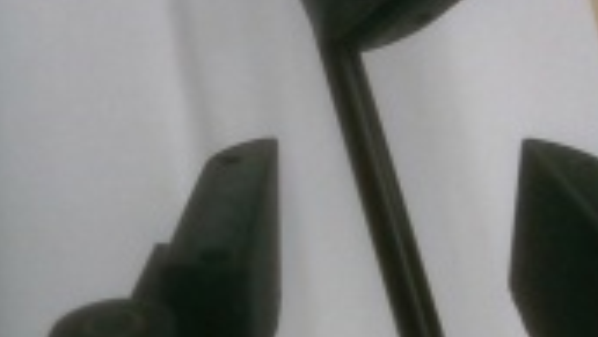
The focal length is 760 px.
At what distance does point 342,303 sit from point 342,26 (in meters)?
0.134

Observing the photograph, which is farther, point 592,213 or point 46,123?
point 46,123

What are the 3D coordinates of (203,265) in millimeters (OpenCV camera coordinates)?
(-9, 9, 69)

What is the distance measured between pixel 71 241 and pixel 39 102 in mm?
31

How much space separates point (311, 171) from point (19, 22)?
0.319 ft

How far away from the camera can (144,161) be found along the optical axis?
185mm

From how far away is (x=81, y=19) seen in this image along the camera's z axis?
0.596 ft

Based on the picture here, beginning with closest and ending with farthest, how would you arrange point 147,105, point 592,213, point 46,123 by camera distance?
point 592,213 < point 46,123 < point 147,105

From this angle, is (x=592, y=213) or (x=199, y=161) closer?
(x=592, y=213)

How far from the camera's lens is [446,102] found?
309mm

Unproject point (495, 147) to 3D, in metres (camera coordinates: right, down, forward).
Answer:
(0.087, -0.009, 0.332)

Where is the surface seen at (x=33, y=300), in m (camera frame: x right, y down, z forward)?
(-0.053, 0.027, 0.155)

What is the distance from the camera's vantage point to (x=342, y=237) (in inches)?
9.27

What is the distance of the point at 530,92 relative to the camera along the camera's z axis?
1.239 ft

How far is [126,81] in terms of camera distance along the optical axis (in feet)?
0.614

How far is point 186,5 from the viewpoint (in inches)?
8.22

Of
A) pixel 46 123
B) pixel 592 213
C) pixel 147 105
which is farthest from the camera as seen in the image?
pixel 147 105

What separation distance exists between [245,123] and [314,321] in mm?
60

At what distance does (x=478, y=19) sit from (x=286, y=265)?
19.3 centimetres

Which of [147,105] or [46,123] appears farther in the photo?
[147,105]

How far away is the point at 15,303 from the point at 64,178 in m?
0.029

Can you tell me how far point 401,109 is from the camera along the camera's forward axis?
11.05 inches

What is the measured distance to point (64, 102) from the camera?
0.565 feet
